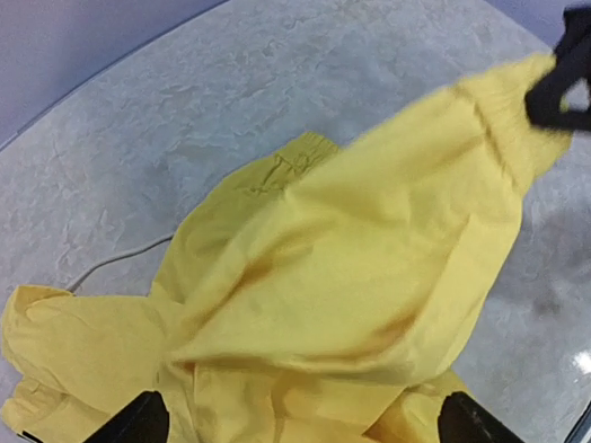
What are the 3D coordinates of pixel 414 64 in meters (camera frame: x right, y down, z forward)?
(0.154, -0.204, 0.455)

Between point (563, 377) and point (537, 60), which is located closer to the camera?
point (537, 60)

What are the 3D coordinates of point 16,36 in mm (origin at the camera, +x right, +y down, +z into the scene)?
(-341, -224, 344)

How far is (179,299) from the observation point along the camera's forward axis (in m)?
0.315

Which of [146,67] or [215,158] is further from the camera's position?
[146,67]

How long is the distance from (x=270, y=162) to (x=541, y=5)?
0.566 meters

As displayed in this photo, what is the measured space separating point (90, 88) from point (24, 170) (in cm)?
14.3

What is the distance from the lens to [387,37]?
1.568 feet

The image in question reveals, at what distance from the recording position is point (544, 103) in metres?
0.128

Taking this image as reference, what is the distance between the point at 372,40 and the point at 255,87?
179 millimetres

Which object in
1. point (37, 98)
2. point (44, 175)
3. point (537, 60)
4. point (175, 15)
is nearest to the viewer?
point (537, 60)

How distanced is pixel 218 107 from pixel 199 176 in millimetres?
94

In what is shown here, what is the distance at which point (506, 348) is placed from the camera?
0.312m

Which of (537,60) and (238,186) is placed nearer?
(537,60)

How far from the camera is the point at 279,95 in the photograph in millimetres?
434

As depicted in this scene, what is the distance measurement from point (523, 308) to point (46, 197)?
532mm

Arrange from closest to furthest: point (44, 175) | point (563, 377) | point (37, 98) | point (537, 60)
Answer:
1. point (537, 60)
2. point (563, 377)
3. point (44, 175)
4. point (37, 98)

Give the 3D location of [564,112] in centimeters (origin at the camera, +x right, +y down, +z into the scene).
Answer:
(11.1, -4.5, 12.8)

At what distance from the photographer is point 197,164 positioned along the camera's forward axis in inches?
15.63

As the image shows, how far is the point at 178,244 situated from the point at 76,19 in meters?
0.337

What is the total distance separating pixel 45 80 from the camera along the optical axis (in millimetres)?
421

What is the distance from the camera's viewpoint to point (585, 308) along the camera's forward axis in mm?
322

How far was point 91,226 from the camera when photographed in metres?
0.370
